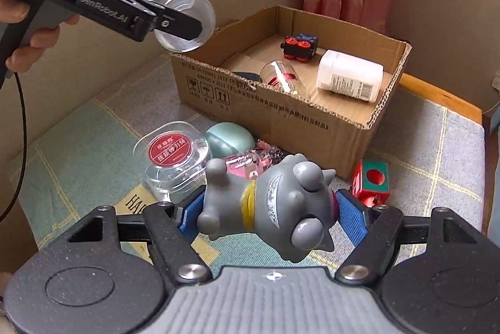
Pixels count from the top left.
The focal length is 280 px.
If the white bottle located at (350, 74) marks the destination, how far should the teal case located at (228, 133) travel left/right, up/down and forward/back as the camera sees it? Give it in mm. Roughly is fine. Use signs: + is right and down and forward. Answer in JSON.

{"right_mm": 147, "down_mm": -74, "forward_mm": 33}

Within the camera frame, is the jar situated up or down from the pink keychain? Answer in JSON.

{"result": "up"}

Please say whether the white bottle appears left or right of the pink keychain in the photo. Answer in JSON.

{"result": "right"}

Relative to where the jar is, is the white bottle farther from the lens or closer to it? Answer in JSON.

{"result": "farther"}

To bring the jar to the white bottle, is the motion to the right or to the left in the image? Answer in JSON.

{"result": "right"}

